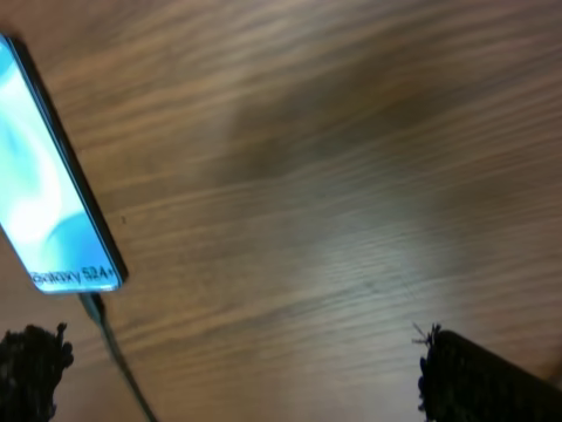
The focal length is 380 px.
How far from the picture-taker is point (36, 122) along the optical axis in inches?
8.06

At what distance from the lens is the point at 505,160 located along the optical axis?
183 millimetres

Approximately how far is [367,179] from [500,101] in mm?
65

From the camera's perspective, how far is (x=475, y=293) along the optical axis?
21.7cm

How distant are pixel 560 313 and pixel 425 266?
0.239 ft

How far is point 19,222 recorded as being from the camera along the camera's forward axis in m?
0.241

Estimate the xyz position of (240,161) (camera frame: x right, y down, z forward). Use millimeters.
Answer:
(-22, -27, 204)

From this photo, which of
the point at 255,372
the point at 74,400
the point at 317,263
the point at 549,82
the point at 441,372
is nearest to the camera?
the point at 441,372

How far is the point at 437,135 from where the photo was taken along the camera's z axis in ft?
0.598

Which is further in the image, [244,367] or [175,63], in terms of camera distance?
[244,367]

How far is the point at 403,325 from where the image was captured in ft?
0.770

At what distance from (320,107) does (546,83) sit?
0.305ft

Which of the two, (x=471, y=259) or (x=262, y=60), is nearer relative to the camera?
(x=262, y=60)

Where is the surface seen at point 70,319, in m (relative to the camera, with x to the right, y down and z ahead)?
(-0.168, 0.087, 0.289)

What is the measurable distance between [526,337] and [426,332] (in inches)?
2.02

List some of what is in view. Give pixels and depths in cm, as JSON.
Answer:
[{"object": "phone", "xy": [20, 164], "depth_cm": 22.2}, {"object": "table", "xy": [345, 140], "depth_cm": 19.0}, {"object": "charger", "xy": [116, 351], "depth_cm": 29.6}]

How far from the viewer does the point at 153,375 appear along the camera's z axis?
301 mm

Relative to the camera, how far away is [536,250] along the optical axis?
0.200 meters
